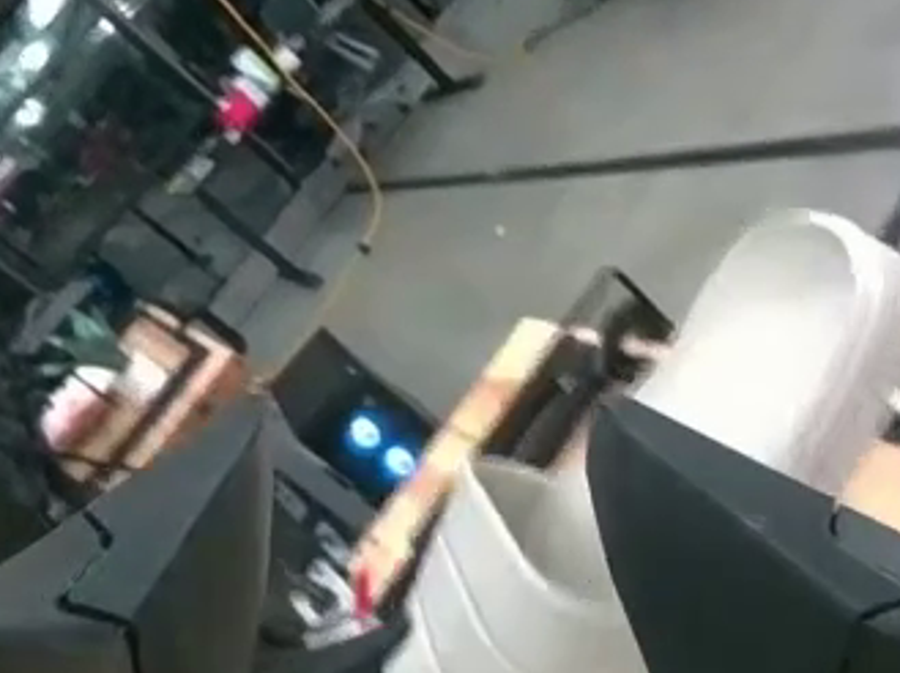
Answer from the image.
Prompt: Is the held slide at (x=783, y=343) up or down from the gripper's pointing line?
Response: down

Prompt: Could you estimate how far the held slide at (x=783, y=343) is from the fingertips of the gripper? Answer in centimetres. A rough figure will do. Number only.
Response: 18

